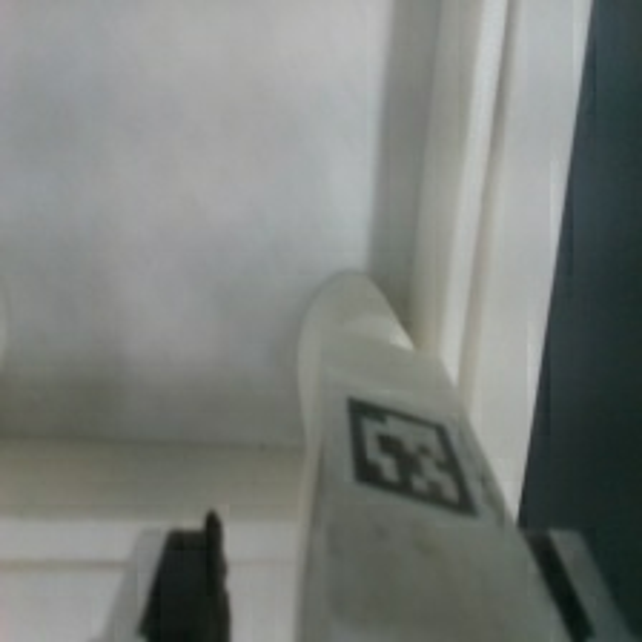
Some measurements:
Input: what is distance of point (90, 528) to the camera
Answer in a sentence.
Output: That's 0.114 m.
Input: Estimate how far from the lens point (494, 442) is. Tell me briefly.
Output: 0.132 m, roughly.
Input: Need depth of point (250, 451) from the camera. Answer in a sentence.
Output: The depth is 0.144 m.
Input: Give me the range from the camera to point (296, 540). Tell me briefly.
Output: 0.125 m or so.
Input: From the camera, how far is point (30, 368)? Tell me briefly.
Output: Depth: 0.129 m.
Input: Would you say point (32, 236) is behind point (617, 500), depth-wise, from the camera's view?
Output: Nope
